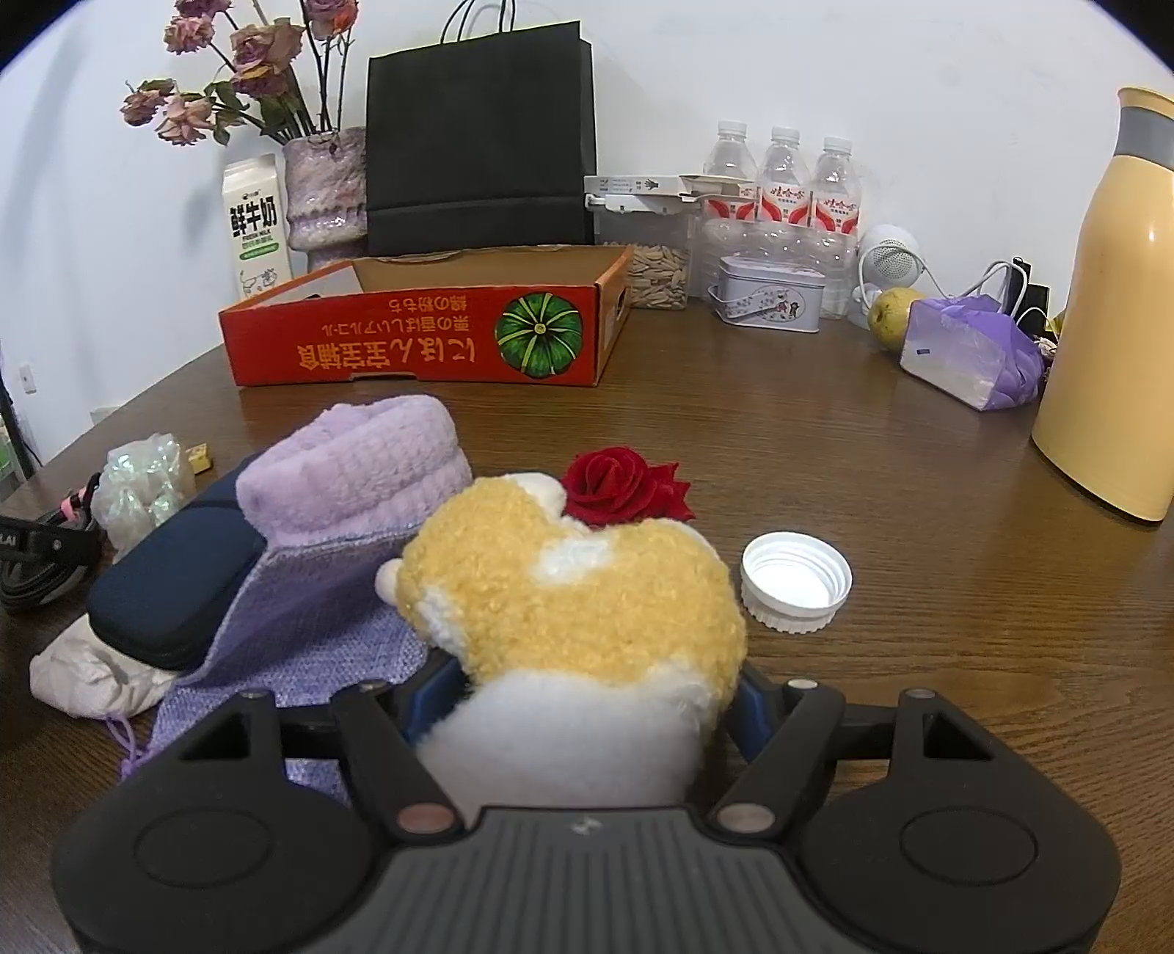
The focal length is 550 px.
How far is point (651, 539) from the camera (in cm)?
11.8
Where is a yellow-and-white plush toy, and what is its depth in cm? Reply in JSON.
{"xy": [601, 647], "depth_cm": 10.3}
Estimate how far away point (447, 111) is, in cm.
43.7
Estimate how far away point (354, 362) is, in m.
0.369
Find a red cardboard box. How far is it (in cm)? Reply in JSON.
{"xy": [523, 316], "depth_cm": 33.0}
